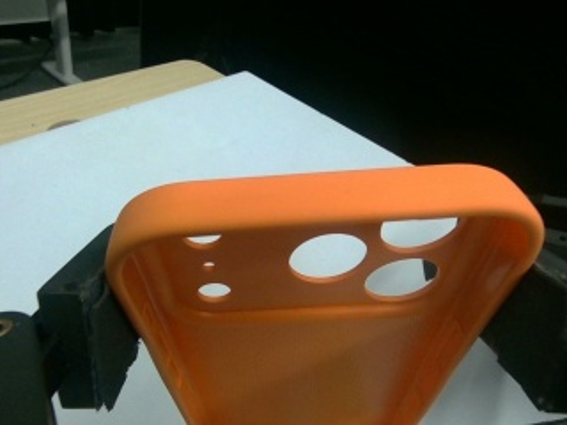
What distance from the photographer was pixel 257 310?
0.284 feet

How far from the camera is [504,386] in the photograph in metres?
0.262

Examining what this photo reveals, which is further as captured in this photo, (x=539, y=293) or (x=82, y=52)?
(x=82, y=52)

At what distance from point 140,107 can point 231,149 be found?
107mm

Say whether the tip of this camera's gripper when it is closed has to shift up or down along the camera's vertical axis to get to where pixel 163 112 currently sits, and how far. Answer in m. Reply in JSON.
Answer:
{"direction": "up", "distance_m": 0.110}

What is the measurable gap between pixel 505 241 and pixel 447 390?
0.219 m

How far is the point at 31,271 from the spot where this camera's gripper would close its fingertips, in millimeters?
198

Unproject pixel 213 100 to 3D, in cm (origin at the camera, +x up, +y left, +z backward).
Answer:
(12.9, 8.1, -43.7)

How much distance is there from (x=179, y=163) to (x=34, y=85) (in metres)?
1.519

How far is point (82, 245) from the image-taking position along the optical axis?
9.79 inches

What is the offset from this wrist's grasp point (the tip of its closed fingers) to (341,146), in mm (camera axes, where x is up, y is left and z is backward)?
(82, -58, -325)

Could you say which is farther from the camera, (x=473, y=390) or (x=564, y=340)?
(x=473, y=390)

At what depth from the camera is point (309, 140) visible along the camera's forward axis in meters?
0.428

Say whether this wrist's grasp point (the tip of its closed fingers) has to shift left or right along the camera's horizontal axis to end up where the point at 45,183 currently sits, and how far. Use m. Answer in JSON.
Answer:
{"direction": "left", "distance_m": 0.185}

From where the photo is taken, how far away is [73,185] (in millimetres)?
286

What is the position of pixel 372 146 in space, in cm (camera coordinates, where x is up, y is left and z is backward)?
(7.9, -10.6, -45.8)

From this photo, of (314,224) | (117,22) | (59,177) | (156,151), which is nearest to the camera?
(314,224)

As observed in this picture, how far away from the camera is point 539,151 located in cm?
66.5

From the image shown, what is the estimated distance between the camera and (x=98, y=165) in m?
0.309

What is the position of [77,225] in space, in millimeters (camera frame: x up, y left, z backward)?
(-9, 143, -260)

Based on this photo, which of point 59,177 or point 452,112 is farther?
point 452,112

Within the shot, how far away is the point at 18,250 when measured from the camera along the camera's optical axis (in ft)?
0.765

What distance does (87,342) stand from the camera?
6.5 cm

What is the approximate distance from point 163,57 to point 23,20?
505 millimetres

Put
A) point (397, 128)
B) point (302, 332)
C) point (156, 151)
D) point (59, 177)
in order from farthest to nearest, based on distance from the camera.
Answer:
point (397, 128) → point (156, 151) → point (59, 177) → point (302, 332)

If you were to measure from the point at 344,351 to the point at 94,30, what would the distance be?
7.610 ft

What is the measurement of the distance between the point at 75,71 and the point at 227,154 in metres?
1.623
